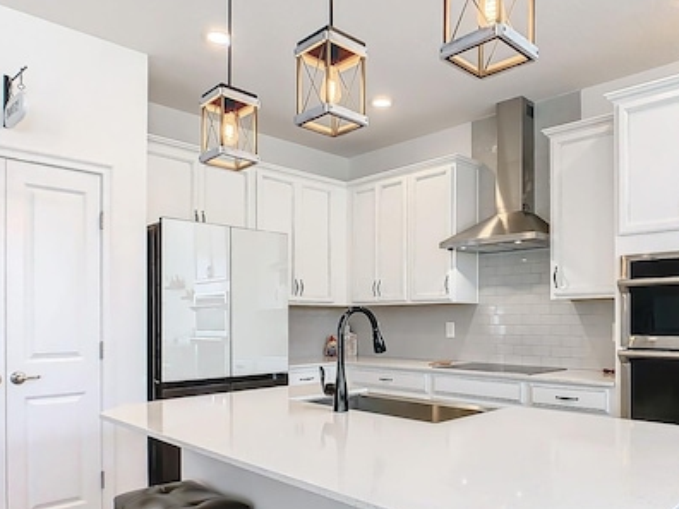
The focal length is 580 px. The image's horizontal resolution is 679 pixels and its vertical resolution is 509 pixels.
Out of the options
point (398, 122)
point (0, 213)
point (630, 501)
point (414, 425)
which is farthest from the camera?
point (398, 122)

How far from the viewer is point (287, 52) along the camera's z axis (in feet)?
11.8

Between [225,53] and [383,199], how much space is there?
1.80m

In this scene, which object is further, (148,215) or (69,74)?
(148,215)

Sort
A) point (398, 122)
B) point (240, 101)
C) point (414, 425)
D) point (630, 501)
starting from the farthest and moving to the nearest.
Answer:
point (398, 122) > point (240, 101) > point (414, 425) > point (630, 501)

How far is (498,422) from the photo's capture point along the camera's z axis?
1.89 metres

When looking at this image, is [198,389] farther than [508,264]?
No

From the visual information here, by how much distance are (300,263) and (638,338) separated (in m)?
2.68

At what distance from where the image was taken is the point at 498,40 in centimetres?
139

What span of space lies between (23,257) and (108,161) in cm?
72

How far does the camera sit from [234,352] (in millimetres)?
3807

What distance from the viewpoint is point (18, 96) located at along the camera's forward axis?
289 centimetres

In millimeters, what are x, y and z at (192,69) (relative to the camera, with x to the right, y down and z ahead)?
(-909, -1145, 3852)

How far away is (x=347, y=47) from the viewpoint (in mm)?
1826

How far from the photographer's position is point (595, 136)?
353cm

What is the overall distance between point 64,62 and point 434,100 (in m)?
2.35

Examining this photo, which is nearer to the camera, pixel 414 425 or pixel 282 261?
pixel 414 425

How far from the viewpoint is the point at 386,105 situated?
4.40 meters

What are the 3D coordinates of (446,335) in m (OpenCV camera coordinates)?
(0.91, 0.68, 4.80)

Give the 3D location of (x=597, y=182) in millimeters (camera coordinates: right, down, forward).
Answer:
(1572, -432, 3500)

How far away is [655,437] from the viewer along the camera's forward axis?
5.39 ft

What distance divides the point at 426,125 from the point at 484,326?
5.59 ft

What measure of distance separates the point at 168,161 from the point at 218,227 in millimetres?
639
